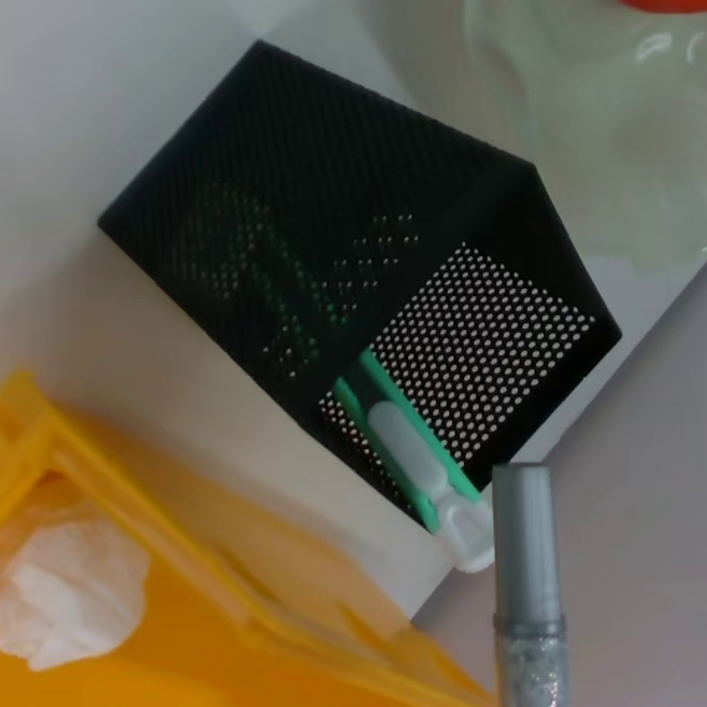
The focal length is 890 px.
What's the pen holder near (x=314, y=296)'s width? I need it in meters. 0.070 m.
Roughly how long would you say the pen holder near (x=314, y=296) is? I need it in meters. 0.129 m.
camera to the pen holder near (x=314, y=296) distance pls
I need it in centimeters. 19.3 cm.
